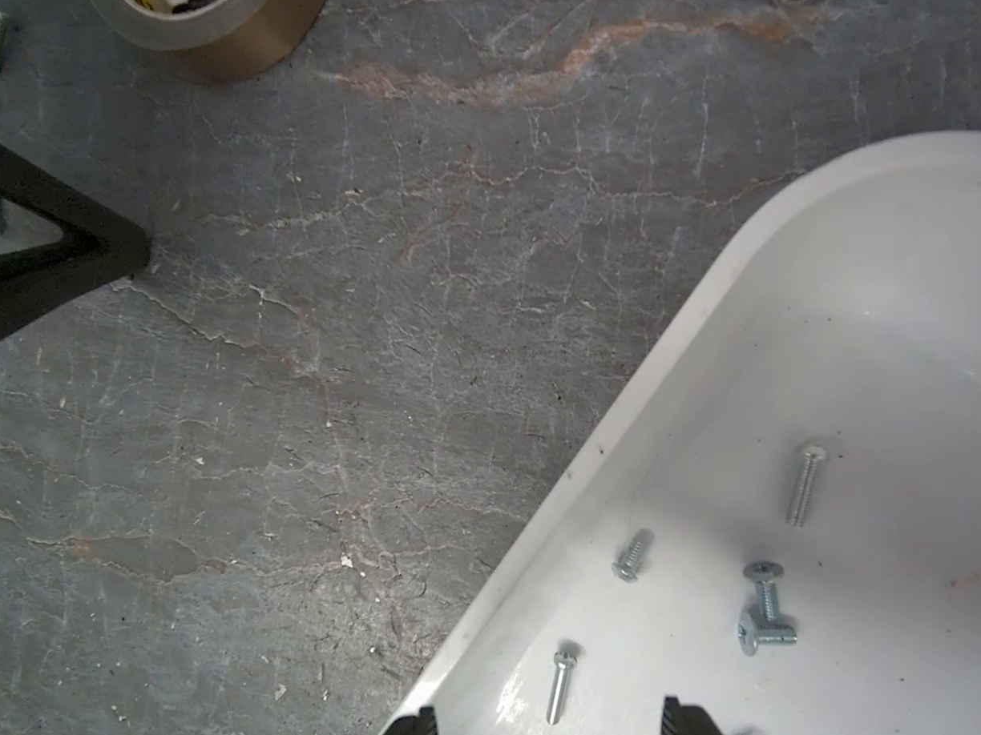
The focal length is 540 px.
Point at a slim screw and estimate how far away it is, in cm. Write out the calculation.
Location: (563, 656)
Edge pixels: (546, 721), (567, 652)
Size in pixels = sqrt((567 - 546)**2 + (721 - 652)**2) = 72 px
True size ~ 2.3 cm
Depth = focal length * true size / size in pixels = 540 * 2.3 / 72 = 17.2 cm
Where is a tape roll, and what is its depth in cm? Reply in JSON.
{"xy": [220, 42], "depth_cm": 19.3}
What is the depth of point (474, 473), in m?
0.190
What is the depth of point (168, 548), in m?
0.213
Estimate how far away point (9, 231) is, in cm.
23.0
